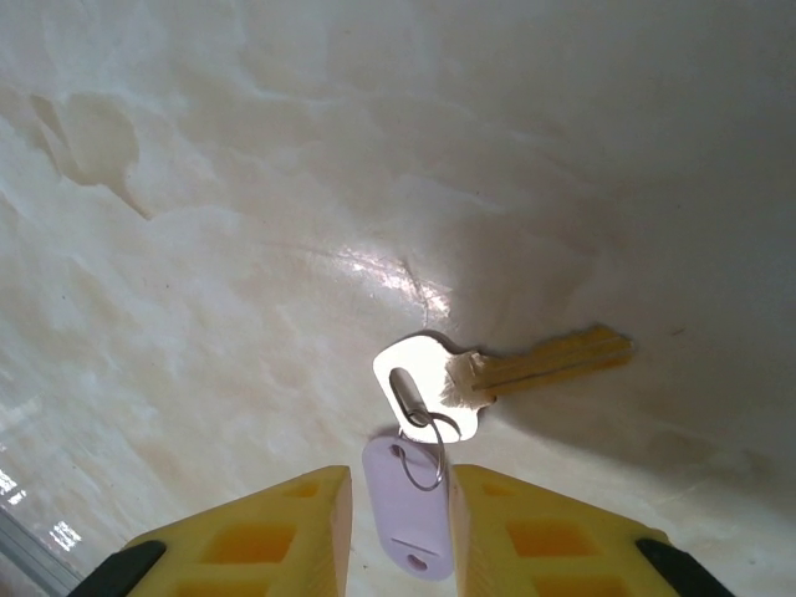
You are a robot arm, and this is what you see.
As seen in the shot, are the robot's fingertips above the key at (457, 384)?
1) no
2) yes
1)
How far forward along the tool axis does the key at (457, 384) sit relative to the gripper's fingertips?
1.8 centimeters
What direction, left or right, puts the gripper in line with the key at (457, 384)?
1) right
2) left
1)
